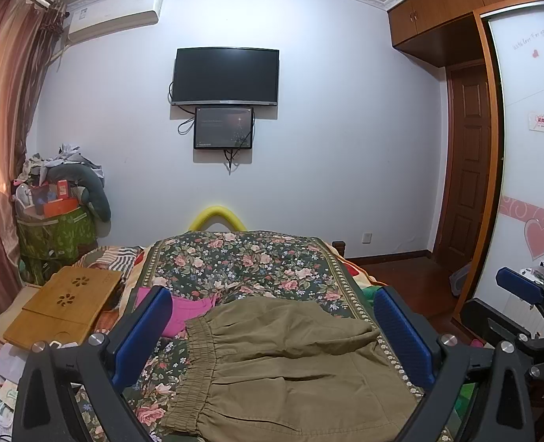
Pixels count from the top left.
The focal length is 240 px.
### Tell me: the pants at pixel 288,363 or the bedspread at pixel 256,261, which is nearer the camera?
pants

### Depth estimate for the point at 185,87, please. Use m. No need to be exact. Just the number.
1.38

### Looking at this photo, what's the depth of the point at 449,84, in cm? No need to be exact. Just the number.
165

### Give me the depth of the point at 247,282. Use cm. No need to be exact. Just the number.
73

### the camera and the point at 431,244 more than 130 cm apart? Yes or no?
Yes.

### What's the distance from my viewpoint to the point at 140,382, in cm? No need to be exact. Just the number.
34

